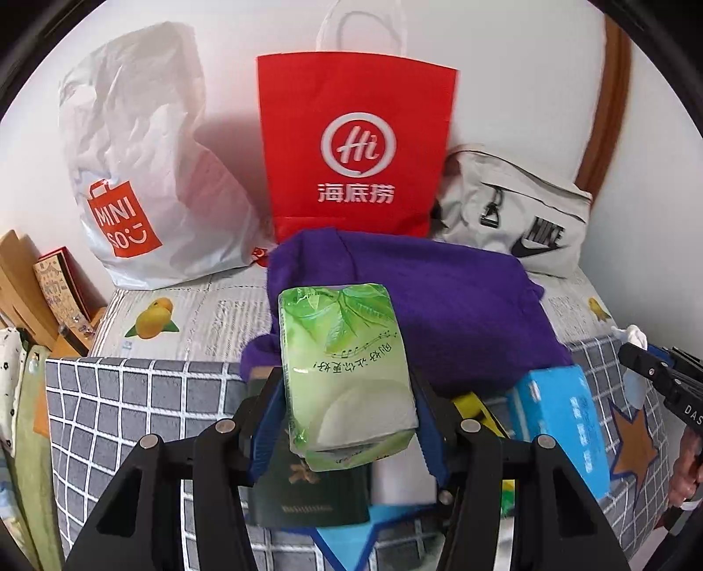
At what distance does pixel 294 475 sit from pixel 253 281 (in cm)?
25.2

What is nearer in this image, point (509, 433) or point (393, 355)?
point (393, 355)

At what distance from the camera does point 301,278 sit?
1.047ft

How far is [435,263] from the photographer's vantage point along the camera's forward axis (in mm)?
367

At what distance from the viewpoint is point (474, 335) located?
0.974 ft

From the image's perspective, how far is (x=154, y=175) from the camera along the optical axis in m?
0.186

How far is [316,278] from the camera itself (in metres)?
0.332

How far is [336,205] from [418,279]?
147 millimetres

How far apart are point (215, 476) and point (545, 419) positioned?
252 mm

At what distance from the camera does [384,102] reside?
0.773 feet

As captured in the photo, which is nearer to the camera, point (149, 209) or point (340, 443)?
point (340, 443)

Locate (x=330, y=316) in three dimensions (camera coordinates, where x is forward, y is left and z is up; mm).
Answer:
(116, 7, -5)

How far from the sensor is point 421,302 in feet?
1.069

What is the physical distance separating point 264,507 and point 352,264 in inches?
11.55

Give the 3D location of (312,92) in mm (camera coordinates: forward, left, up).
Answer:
(223, 38, 230)

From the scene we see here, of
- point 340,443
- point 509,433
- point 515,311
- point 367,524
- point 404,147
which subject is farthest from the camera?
point 515,311

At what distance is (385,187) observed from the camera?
32.1 cm

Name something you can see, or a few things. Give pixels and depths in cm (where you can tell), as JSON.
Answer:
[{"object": "green tissue pack", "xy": [345, 368], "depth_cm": 10.5}, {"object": "white cloth", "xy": [635, 337]}, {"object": "white plastic bag", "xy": [145, 176], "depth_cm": 18.1}, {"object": "red paper bag", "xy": [356, 153], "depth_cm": 28.4}, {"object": "purple cloth", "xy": [439, 303], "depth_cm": 32.7}]
